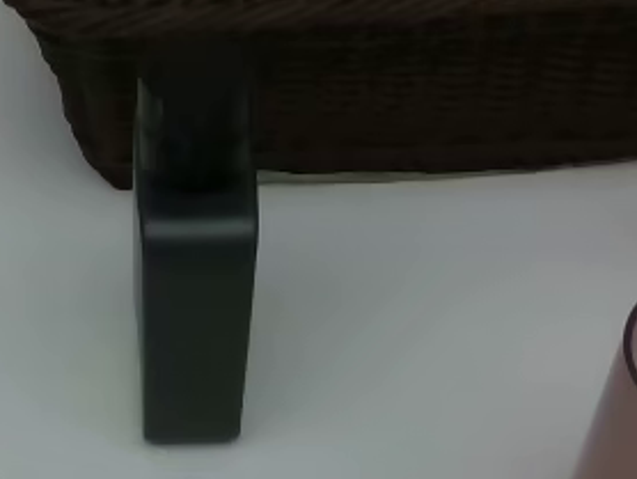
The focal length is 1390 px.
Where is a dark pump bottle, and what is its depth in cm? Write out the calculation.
Pixel: (193, 124)
Edge pixels: (135, 244), (254, 241)
Size in the image = √((254 - 135)² + (244 - 241)²) = 119 px
Physical size ≈ 3.4 cm
Distance from the camera = focal length · physical size / size in the image = 1390 · 3.4 / 119 = 39.7 cm
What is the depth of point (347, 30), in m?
0.47
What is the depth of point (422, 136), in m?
0.53
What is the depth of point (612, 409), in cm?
38.6
